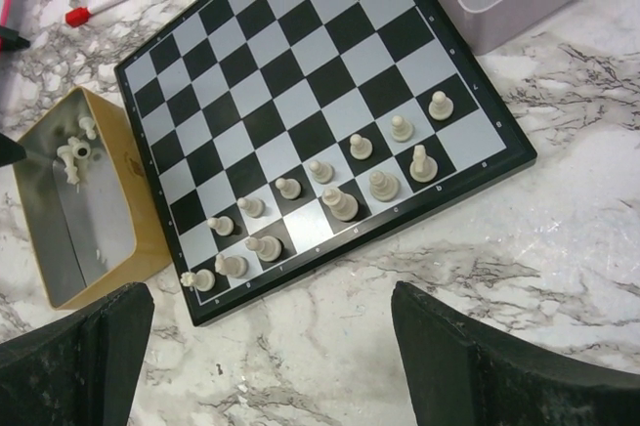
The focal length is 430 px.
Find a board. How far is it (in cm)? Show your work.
Location: (266, 77)
Endpoints: (150, 188), (458, 37)
Size in pixels = √((458 − 150)² + (188 − 37)²) = 343 px
Physical size ≈ 27.9 cm
Distance from the camera = focal length × physical size / size in pixels = 430 × 27.9 / 343 = 35.0 cm
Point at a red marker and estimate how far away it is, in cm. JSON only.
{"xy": [73, 20], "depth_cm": 48.3}
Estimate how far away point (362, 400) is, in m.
0.303
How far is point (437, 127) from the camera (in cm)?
29.1
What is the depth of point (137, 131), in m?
0.409
